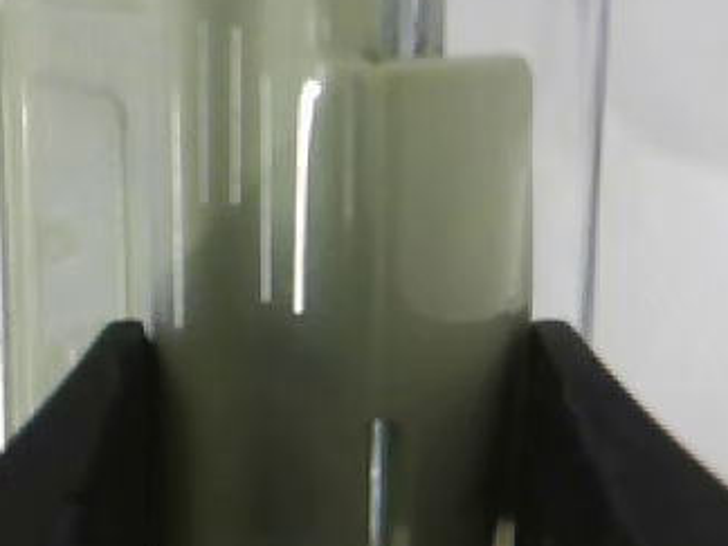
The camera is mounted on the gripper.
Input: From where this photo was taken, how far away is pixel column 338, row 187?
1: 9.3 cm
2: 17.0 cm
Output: 1
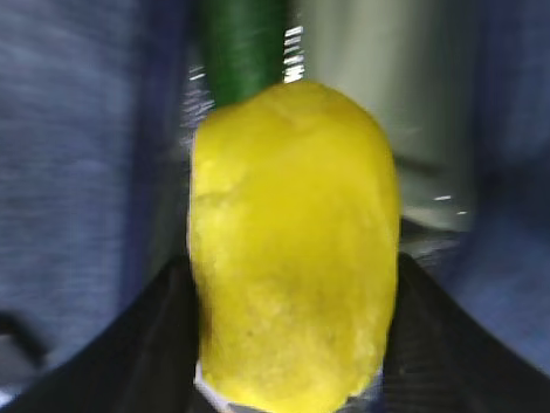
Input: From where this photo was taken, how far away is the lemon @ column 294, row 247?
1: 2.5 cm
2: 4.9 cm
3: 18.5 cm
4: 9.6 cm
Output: 4
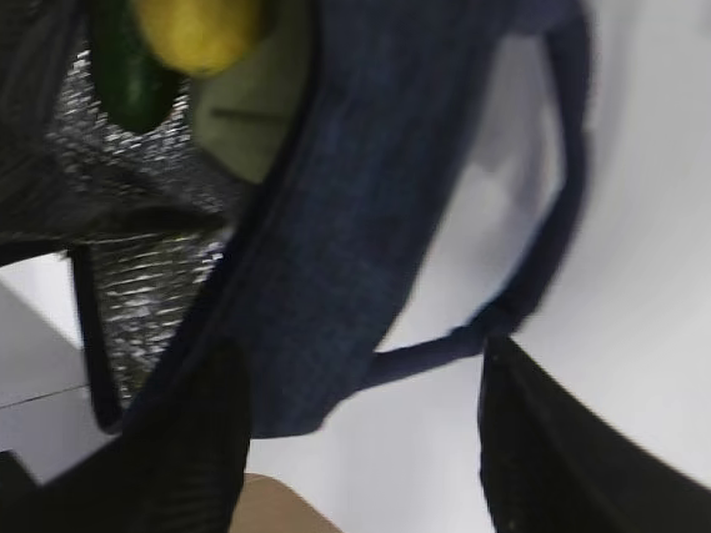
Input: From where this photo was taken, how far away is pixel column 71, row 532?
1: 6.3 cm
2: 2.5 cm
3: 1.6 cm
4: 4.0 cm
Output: 1
